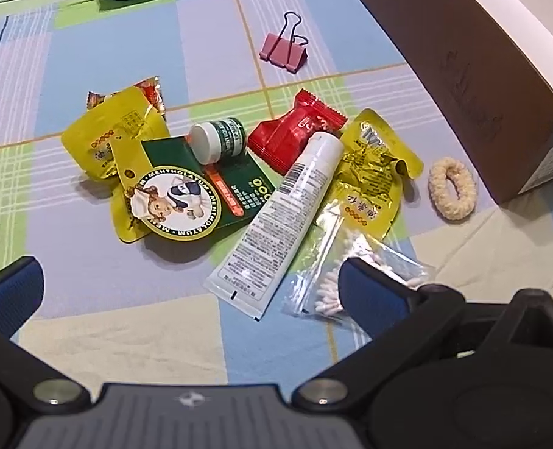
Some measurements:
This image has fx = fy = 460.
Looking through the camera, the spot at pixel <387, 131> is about 36cm away.
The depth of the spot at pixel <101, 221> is 33cm.
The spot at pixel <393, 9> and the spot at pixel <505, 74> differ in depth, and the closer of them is the spot at pixel <505, 74>.
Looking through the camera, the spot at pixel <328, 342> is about 30cm away.
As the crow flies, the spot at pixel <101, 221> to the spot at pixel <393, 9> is 34cm.
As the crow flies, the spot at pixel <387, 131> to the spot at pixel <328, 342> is 17cm.
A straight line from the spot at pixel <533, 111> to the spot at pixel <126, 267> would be 31cm long.
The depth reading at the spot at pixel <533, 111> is 28cm.
